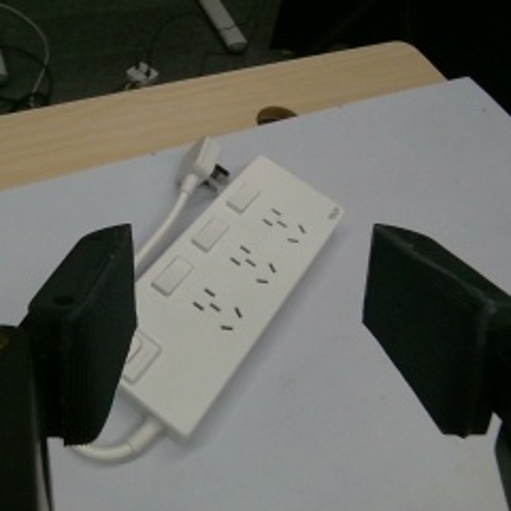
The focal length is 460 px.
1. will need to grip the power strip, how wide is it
~8.5 centimetres
